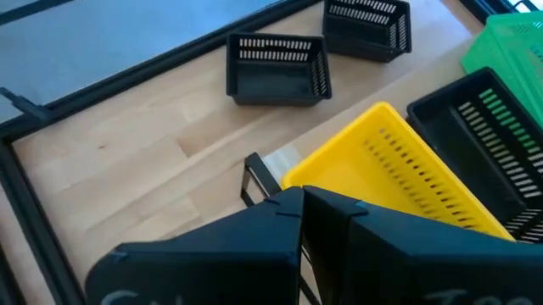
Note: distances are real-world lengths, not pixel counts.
How far do you reckon the spot at (109, 44) is from the spot at (343, 124)? -> approx. 149.3 centimeters
From the spot at (15, 271), how far is the spot at (164, 78)? -> approx. 31.6 centimeters
How much distance separates the camera from the spot at (343, 124)? -> approx. 29.2 centimeters
Is the spot at (109, 44) nearer the camera than the spot at (15, 271) is? Return a boolean. -> false
